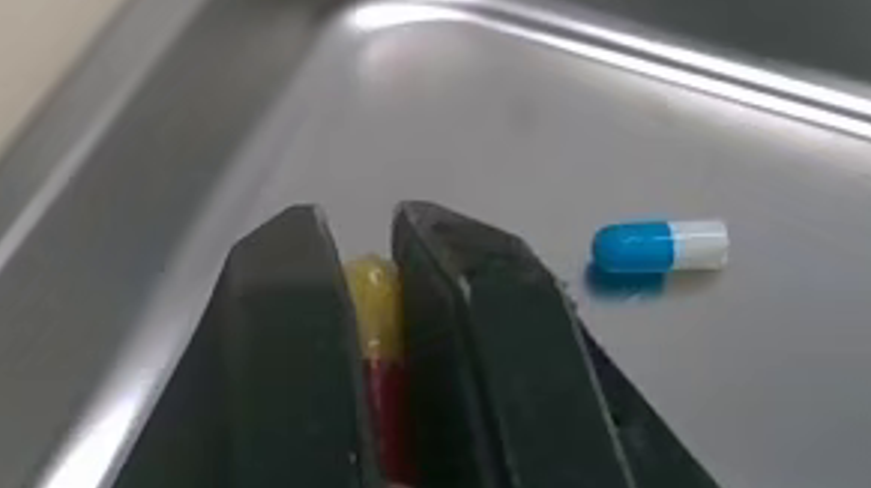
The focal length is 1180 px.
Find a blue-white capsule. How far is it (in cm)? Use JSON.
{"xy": [656, 246], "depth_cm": 17.1}
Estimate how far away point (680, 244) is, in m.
0.172
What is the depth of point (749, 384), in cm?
16.2
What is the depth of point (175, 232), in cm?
17.7
